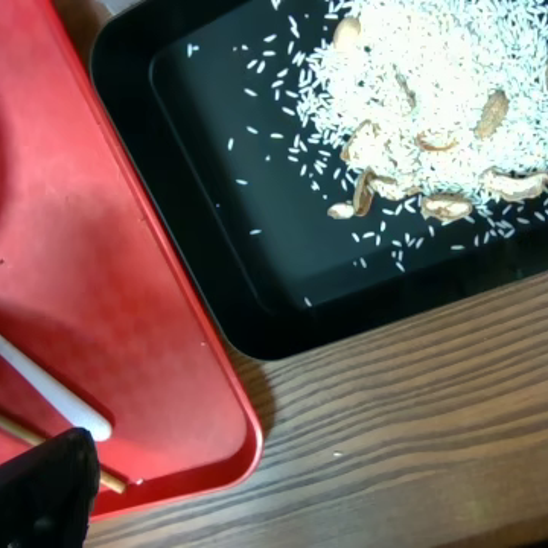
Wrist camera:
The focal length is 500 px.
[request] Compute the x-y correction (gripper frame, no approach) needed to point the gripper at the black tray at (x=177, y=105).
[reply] left: 8.7 cm / up: 4.2 cm
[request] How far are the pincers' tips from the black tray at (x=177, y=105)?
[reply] 23.3 cm
